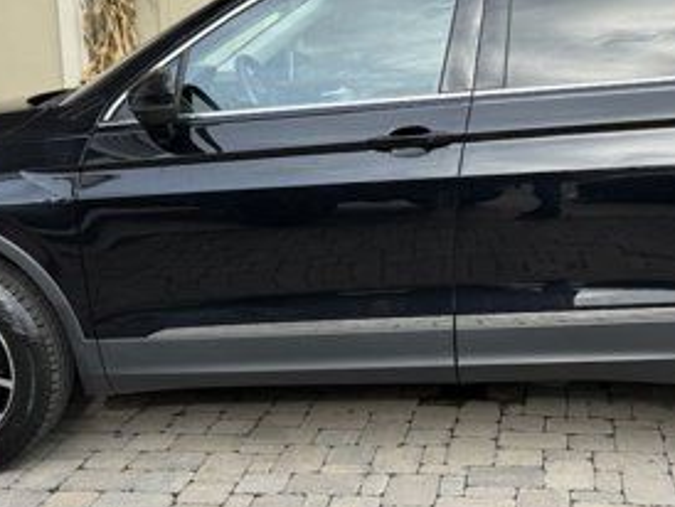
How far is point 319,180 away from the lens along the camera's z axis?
12.0 ft

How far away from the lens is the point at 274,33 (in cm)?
381

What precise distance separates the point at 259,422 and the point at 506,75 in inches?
66.7

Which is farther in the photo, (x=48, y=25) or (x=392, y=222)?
(x=48, y=25)

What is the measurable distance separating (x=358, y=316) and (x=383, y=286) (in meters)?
0.13

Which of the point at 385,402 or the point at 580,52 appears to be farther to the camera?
the point at 385,402

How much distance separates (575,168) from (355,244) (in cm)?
76

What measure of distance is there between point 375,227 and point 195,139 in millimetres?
665

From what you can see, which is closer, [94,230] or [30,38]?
[94,230]

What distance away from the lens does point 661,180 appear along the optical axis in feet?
11.6

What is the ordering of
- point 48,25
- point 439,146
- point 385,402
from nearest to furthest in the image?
point 439,146 → point 385,402 → point 48,25

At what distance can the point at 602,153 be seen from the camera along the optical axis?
3537 mm

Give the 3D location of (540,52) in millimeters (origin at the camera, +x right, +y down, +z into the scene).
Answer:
(673, -664, 3640)

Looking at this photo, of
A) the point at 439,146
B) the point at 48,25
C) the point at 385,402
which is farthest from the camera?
the point at 48,25

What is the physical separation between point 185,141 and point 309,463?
1208mm

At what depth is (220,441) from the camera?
4.25 meters

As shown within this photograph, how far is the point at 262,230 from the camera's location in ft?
12.2

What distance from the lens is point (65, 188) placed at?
3.81 metres

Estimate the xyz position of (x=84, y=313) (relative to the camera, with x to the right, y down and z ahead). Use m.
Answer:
(-0.85, 0.20, 3.89)

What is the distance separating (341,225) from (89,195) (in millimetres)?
844

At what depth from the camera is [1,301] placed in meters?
3.86

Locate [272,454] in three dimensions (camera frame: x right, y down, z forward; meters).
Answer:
(-0.23, 0.73, 4.10)

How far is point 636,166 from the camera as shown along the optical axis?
352 centimetres
